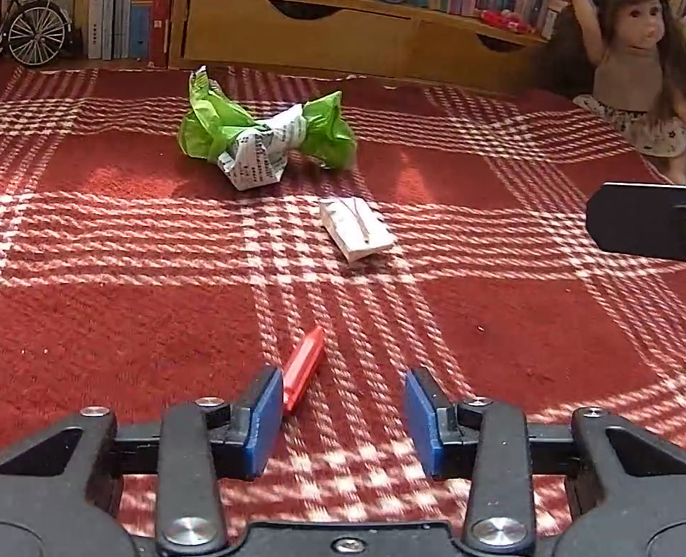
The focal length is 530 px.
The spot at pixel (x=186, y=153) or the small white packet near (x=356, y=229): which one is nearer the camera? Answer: The closer one is the small white packet near (x=356, y=229).
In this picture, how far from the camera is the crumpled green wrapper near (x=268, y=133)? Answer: Roughly 29.1 cm from the viewpoint.
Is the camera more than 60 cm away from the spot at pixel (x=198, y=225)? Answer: no
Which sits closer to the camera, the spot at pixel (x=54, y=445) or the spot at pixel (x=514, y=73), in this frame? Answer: The spot at pixel (x=54, y=445) is closer.
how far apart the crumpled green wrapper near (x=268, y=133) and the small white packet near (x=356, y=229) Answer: I get 7.9 cm.
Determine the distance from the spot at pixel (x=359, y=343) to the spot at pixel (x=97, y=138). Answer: Just about 22.7 cm.
